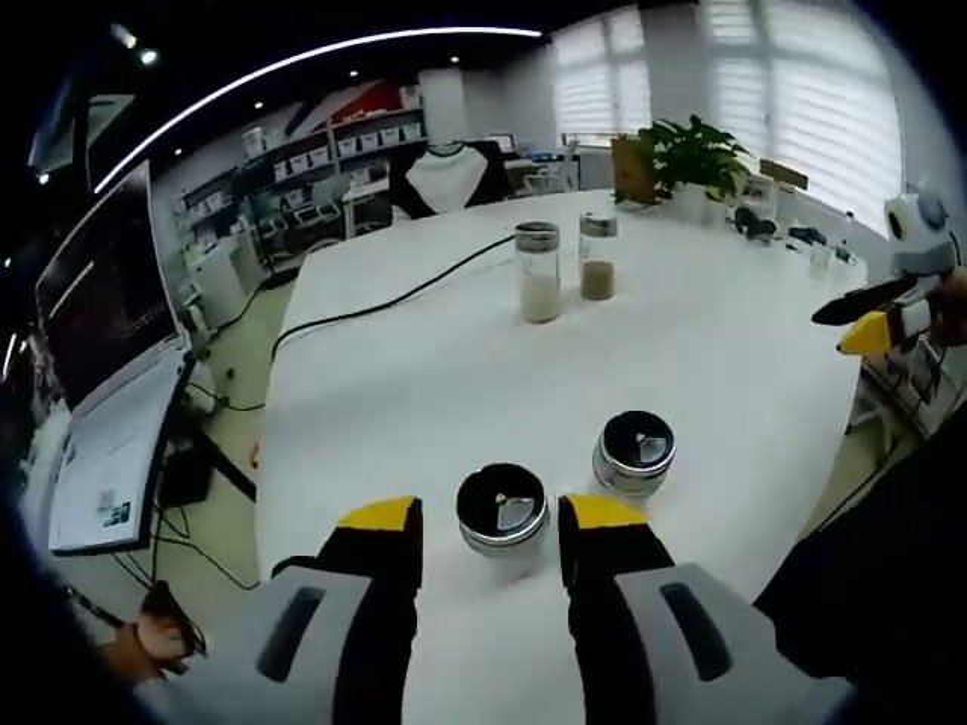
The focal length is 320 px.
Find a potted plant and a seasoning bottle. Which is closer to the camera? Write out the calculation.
Potted plant: pixel (697, 154), depth ≈ 66.0 cm
Seasoning bottle: pixel (538, 237), depth ≈ 34.1 cm
Compare the depths: 34.1 < 66.0
Closer: seasoning bottle
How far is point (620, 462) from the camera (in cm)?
14.5
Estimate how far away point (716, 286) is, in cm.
46.0
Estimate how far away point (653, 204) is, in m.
0.96
